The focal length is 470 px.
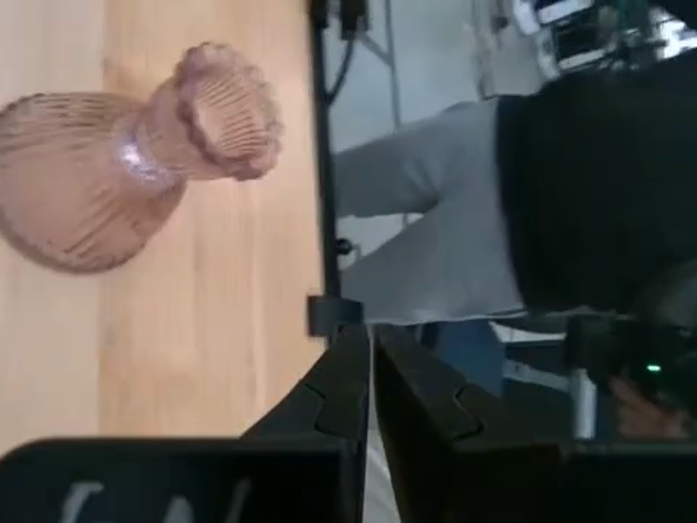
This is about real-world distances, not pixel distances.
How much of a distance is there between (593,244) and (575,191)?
0.214 feet

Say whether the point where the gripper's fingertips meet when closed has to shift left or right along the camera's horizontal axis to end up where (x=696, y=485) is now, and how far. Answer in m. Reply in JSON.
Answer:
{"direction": "right", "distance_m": 0.021}

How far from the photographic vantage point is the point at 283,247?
0.28 meters

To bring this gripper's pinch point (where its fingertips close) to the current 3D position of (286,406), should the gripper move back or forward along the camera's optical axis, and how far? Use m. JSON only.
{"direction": "back", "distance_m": 0.043}

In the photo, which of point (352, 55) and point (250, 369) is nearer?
point (250, 369)

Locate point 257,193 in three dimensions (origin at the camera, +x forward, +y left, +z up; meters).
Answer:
(0.265, 0.052, 0.038)

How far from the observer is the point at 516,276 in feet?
2.14

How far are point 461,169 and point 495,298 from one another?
0.19m

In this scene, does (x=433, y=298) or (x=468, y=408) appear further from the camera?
(x=433, y=298)

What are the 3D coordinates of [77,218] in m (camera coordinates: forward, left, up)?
(0.177, 0.105, 0.017)

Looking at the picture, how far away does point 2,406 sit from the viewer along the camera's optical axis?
5.82 inches

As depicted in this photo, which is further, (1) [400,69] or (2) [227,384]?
(1) [400,69]

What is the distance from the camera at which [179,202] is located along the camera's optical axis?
0.715 ft

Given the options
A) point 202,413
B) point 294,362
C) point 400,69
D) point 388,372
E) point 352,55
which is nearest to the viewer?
point 388,372

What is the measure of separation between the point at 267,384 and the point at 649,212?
45.3 cm

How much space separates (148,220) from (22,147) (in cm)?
5.4

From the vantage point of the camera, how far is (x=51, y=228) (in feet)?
0.55

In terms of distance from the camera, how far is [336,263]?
0.32 m

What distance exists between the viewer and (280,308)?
0.882ft

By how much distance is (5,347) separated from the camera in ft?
0.49

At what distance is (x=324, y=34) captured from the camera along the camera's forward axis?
34.2 cm

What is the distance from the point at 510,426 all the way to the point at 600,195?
0.55 meters

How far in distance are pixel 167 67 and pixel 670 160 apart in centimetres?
49.1

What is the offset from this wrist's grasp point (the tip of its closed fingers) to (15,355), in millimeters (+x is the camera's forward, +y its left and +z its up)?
(43, 118, -12)

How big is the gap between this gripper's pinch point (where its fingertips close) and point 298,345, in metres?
0.17

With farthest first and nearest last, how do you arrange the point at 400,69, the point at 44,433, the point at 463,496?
the point at 400,69, the point at 44,433, the point at 463,496

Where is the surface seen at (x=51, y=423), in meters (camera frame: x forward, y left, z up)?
(0.160, 0.105, -0.057)
